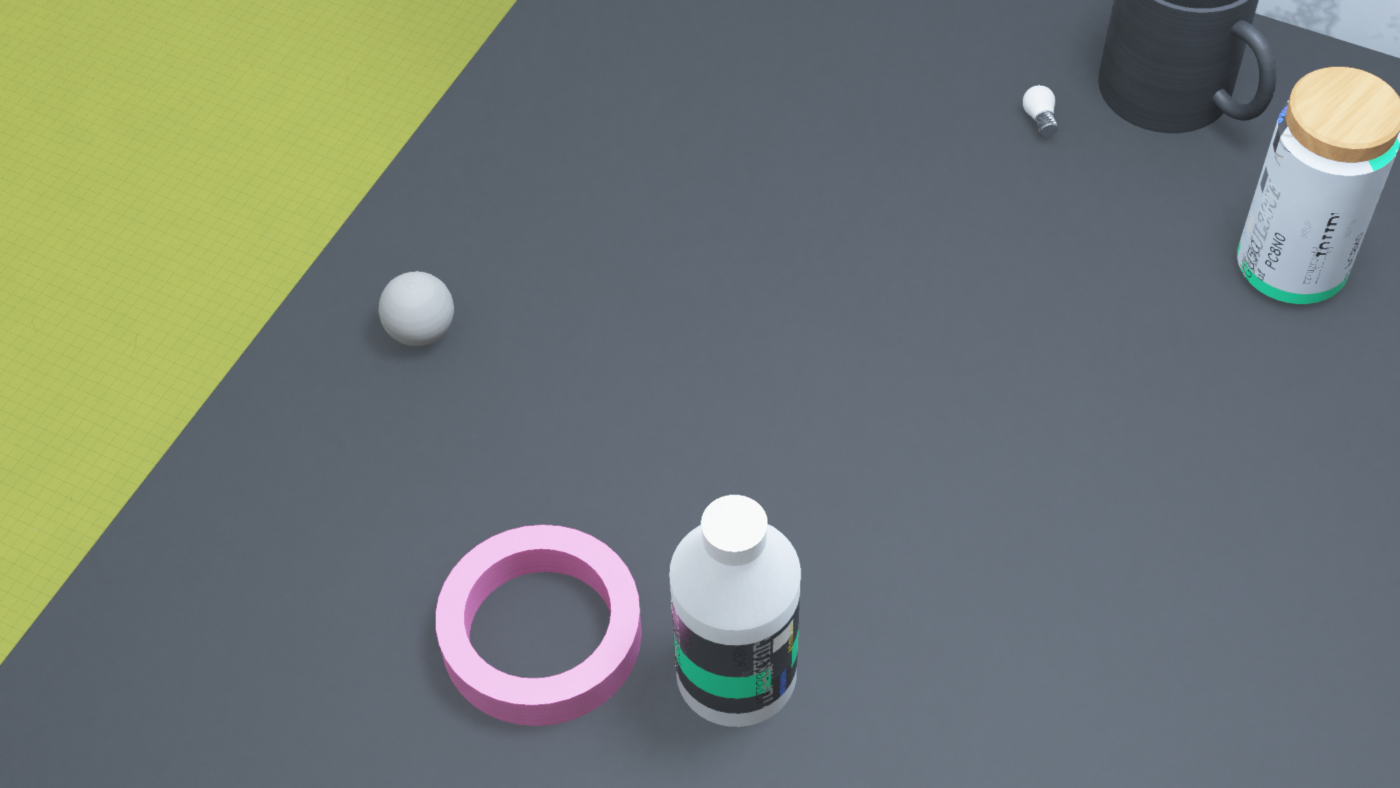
### The mug seen at (1182, 62) and the point at (173, 163): which is further from the camera?
[1] the point at (173, 163) [2] the mug seen at (1182, 62)
[1] the point at (173, 163)

### The point at (654, 560) and the bulb seen at (1041, 109): which is further from the camera?
[1] the point at (654, 560) [2] the bulb seen at (1041, 109)
[2] the bulb seen at (1041, 109)

### Tell me the distance from the camera to the jar seen at (1320, 184).
[1] 26.7 cm [2] 107.0 cm [3] 42.4 cm [4] 67.4 cm
[2] 107.0 cm

### What's the depth of the point at (1309, 205) in this frame?
[1] 173.5 cm [2] 108.5 cm
[2] 108.5 cm

### The point at (681, 591) is how far from the camera?
[1] 185.7 cm [2] 93.5 cm
[2] 93.5 cm

### For this image, determine the depth of the point at (687, 698).
[1] 31.2 cm [2] 56.2 cm [3] 17.3 cm [4] 101.3 cm
[4] 101.3 cm

### Say how far the mug seen at (1182, 62) is from the bulb seen at (1041, 109).
[1] 4.8 cm [2] 9.0 cm
[2] 9.0 cm

### 50 cm: is the point at (1261, 274) farther than that from the camera?
[1] Yes [2] No
[1] Yes

